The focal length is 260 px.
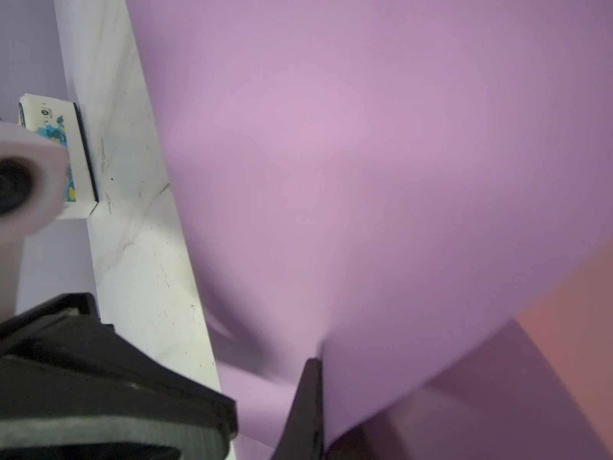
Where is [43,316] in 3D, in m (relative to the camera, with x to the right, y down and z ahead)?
(-0.118, 0.036, 0.123)

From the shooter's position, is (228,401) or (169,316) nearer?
(228,401)

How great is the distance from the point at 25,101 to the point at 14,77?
0.445 ft

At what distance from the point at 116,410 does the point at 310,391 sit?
0.063m

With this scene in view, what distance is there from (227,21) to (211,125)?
0.085 ft

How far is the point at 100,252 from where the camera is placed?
423 millimetres

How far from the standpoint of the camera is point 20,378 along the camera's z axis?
0.087m

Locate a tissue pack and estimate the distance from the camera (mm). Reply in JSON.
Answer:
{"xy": [78, 169], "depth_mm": 369}

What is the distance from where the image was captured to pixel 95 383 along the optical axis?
9.2 centimetres

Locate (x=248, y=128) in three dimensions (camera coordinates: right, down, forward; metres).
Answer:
(-0.015, -0.025, 0.070)

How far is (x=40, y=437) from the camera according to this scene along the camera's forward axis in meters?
0.081

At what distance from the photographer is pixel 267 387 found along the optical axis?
0.119 m

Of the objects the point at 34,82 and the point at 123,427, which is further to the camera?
the point at 34,82

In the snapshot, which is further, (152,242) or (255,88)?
(152,242)

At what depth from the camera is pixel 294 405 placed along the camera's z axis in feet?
0.235

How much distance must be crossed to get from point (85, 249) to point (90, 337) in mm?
514

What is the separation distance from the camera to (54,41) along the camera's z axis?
435mm

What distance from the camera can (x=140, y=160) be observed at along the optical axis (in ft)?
0.803
